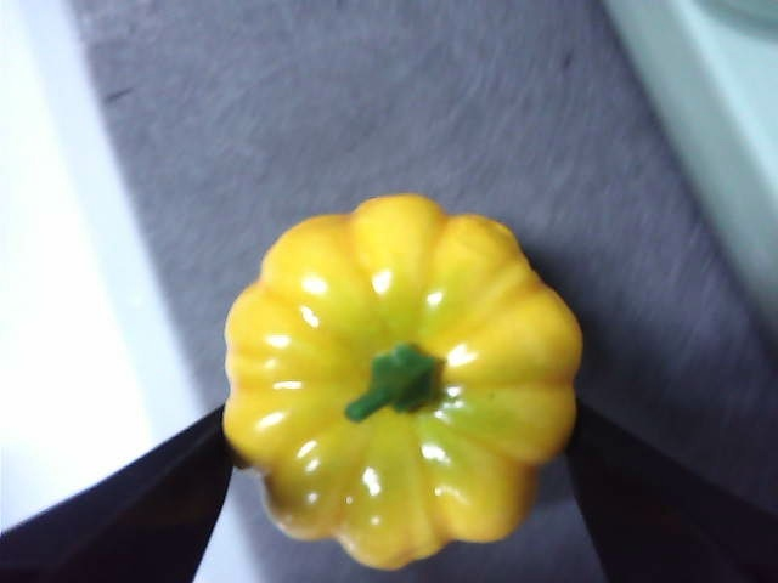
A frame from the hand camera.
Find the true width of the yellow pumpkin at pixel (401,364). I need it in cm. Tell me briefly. To grasp the yellow pumpkin at pixel (401,364), the gripper must open about 6.6 cm.
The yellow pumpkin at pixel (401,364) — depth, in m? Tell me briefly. The yellow pumpkin at pixel (401,364) sits 0.093 m from the camera.
